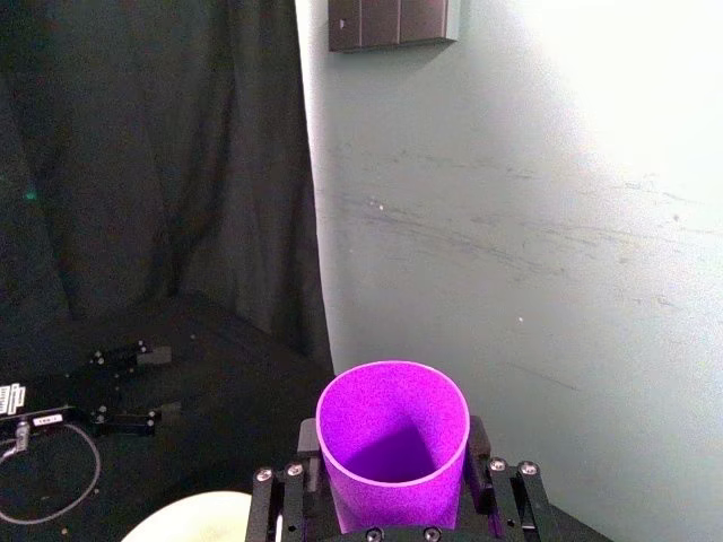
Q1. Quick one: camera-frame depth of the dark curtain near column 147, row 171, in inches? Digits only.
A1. 32.5

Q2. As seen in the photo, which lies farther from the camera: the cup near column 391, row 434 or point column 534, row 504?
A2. cup near column 391, row 434

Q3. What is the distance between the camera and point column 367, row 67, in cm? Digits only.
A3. 83.2

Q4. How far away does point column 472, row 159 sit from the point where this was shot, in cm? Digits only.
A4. 73.0

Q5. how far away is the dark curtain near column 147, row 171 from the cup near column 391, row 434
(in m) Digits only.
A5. 0.814

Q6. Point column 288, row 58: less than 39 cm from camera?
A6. No

